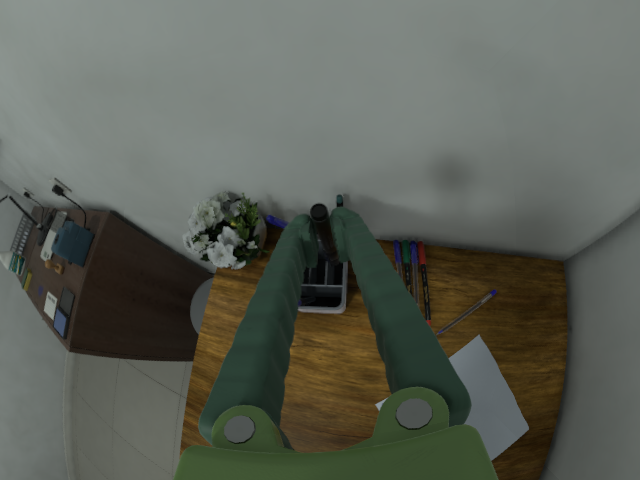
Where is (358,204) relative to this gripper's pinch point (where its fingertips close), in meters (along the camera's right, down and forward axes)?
(0.050, -0.043, 0.111)

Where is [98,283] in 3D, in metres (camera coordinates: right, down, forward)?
(-0.674, 0.132, 0.541)

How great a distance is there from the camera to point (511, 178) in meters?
0.216

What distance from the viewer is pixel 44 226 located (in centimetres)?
65.4

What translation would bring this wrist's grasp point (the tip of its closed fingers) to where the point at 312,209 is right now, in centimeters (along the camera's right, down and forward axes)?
(-1.0, -2.0, -1.9)

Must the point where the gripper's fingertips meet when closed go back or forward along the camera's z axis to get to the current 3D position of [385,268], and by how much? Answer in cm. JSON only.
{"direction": "back", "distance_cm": 10.8}

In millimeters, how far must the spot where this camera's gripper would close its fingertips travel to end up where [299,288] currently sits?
84

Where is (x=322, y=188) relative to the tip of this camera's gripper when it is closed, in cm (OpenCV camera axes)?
(-0.1, -6.2, 9.2)

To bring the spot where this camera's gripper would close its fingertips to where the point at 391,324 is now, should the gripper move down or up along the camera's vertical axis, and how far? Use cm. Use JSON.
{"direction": "down", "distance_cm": 3.8}

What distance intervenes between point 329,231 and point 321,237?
0.013 m

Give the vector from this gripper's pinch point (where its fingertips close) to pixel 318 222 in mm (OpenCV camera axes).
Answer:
(-5, -9, -17)

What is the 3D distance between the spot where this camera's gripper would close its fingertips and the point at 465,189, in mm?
179

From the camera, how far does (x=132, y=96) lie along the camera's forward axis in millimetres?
197

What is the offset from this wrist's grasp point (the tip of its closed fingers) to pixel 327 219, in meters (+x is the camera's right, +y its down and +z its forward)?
(0.003, -0.012, -0.015)

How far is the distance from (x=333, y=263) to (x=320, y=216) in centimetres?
12.2

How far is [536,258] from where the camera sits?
1.165ft

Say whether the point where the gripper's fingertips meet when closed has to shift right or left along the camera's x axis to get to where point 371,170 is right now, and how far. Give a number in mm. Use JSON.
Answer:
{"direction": "right", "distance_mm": 54}

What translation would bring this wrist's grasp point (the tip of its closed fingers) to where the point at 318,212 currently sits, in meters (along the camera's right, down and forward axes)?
(-0.005, -0.017, -0.021)

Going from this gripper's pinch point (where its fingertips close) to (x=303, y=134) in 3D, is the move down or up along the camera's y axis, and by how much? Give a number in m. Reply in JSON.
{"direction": "up", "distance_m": 0.101}
